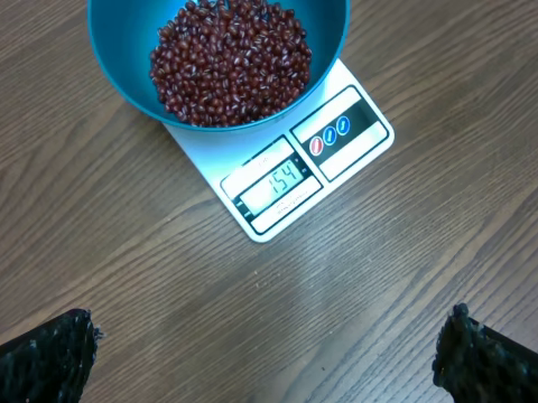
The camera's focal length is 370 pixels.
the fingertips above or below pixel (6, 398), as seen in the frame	Above.
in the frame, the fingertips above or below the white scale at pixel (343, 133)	Below.
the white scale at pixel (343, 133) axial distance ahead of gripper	0.230 m.
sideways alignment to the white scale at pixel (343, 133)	Right by 0.060 m.
